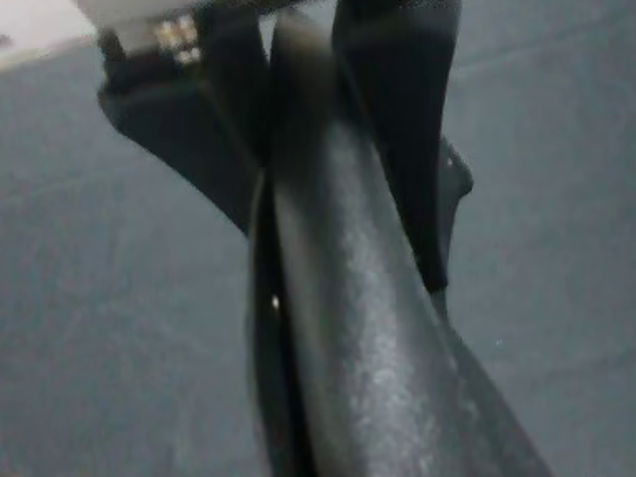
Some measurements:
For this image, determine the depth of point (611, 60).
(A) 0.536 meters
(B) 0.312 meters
A
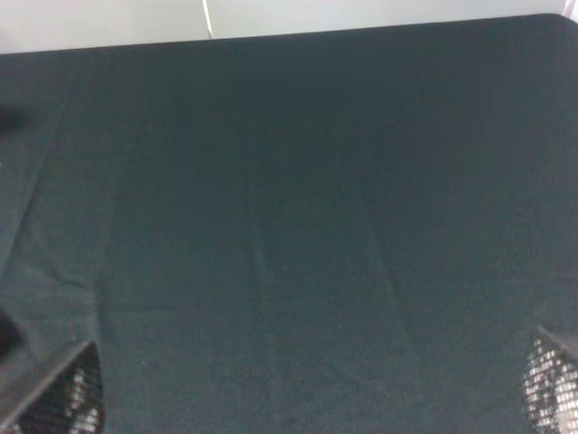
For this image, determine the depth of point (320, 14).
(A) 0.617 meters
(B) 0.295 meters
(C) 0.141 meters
A
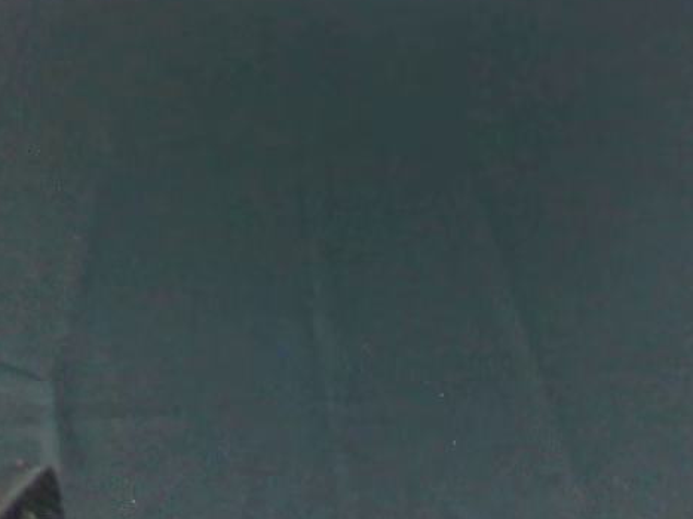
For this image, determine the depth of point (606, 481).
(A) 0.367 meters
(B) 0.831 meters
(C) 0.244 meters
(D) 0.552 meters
A
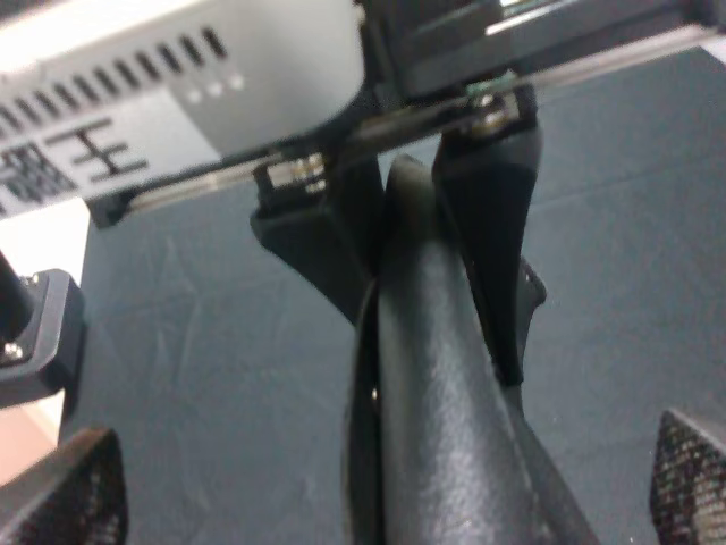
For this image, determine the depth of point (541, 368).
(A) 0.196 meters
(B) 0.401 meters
B
